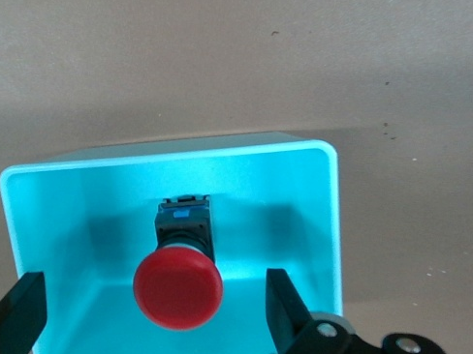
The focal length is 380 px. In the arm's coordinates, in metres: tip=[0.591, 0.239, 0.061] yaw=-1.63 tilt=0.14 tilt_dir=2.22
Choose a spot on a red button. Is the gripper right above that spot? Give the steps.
Red button: at (178, 289)
Spot straight below the gripper: (157, 279)
Error right in the picture ≈ 0.011 m
Error up in the picture ≈ 0.002 m
Picture right, in the arm's axes = (cos(yaw), sin(yaw)) = (cos(-1.63), sin(-1.63)) = (-0.059, -0.998)
Picture up, in the arm's axes = (-sin(yaw), cos(yaw)) = (0.998, -0.059)
Move = error right × picture right + error up × picture up = 0.011 × (-0.059, -0.998) + 0.002 × (0.998, -0.059) = (0.001, -0.011) m
Goal = tip + move = (0.591, 0.239) + (0.001, -0.011) = (0.592, 0.228) m
Length of the move = √(0.001² + (-0.011)²) = 0.011 m
Lined up (within 0.02 m)? 0.011 < 0.02, so yes
